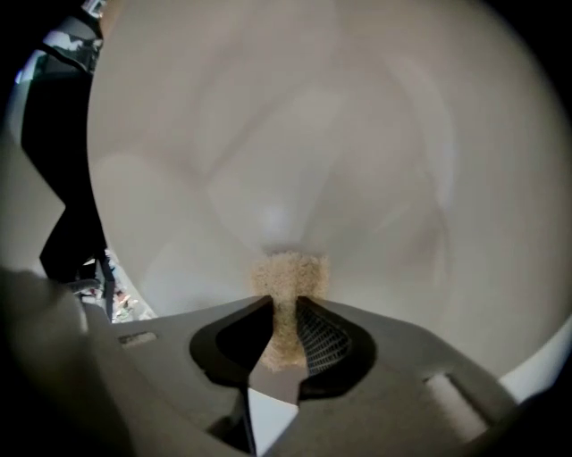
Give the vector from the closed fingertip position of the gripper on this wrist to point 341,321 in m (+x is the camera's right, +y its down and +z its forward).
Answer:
(0.035, -0.004, -0.047)

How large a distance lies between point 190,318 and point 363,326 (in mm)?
87

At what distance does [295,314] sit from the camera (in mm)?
104

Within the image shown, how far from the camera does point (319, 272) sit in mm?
116

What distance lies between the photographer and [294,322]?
10.2 cm

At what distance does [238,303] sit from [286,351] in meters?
0.07

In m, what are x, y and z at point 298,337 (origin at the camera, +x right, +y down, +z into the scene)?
(0.010, 0.097, 0.100)

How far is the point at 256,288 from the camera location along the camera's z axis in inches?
4.61

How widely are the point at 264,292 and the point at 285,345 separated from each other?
2.23 inches

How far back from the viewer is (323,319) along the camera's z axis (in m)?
0.07

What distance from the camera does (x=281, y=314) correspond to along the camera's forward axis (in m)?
0.10

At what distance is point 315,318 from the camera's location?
0.07m

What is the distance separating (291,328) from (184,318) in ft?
0.28

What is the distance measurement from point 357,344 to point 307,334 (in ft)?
0.19

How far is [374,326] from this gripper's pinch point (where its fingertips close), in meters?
0.07

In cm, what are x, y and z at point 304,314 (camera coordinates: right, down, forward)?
(1.3, 6.6, 9.2)

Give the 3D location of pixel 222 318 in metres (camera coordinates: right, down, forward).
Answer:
(-0.034, 0.048, 0.060)

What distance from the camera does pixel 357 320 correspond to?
58 millimetres

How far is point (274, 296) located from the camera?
0.11m

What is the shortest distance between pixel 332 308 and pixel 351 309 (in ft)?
0.04
